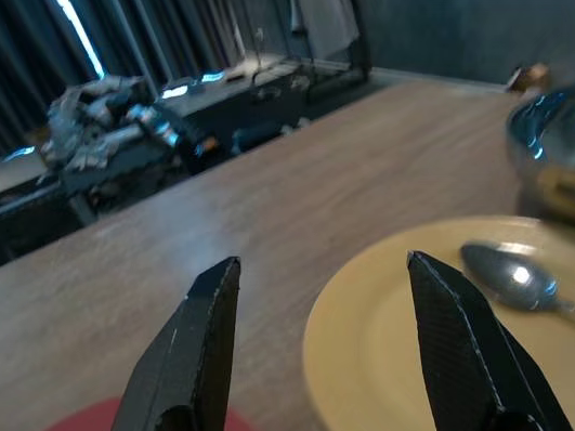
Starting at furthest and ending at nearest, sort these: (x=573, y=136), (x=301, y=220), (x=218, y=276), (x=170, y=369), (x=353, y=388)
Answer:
(x=301, y=220) → (x=573, y=136) → (x=353, y=388) → (x=218, y=276) → (x=170, y=369)

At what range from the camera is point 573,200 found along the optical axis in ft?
0.930

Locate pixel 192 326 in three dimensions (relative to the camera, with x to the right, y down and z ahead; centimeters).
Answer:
(-1.7, 1.9, 7.8)

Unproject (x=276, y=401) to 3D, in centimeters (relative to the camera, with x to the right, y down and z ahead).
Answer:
(-0.6, 10.7, 25.8)

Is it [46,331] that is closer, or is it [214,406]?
[214,406]

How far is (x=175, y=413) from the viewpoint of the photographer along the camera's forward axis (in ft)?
0.216

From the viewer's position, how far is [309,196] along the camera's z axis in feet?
1.553

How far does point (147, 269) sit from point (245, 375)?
0.200 m

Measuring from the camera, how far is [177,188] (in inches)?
24.16

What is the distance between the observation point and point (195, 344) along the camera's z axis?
7.4 centimetres

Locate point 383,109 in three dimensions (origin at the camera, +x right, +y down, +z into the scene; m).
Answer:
(0.139, -0.153, 0.646)

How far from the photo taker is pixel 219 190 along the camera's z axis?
21.94 inches

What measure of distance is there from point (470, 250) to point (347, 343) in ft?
0.355

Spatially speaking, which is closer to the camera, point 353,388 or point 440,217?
point 353,388

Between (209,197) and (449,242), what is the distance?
0.313 metres

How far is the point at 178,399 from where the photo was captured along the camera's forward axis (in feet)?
0.217

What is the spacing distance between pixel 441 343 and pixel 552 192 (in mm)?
255

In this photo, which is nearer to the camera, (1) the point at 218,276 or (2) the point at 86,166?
(1) the point at 218,276

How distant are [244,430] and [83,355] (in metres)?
0.174

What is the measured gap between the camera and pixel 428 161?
0.463m

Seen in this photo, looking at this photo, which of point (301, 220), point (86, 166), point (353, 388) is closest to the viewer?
point (353, 388)

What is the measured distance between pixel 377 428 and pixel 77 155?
1619mm

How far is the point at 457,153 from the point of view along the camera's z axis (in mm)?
462
